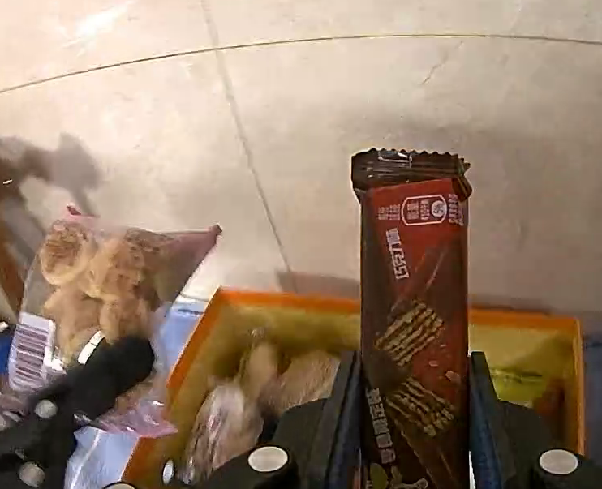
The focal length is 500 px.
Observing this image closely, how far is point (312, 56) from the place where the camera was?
0.362 m

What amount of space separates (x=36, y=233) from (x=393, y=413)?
772 millimetres

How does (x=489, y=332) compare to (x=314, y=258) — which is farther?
(x=314, y=258)

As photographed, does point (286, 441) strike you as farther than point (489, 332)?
No

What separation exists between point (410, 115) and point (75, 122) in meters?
0.373

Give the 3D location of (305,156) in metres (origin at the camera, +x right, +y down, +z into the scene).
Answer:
(0.003, -0.075, 0.423)

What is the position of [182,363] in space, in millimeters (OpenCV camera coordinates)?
(-102, 97, 403)

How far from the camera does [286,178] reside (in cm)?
44.8

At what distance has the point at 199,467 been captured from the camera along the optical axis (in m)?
0.353

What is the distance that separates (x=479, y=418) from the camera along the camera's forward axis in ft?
0.300

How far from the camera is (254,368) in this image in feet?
1.358

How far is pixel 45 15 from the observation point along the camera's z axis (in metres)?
0.441

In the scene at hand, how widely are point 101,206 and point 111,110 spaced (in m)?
0.150

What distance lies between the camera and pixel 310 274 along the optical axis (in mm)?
518

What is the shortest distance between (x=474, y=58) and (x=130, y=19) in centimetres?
30.6

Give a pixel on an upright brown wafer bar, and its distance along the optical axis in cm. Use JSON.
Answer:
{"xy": [417, 336], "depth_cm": 10.6}

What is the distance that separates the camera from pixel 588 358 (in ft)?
1.241

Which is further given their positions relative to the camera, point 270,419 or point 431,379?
point 270,419
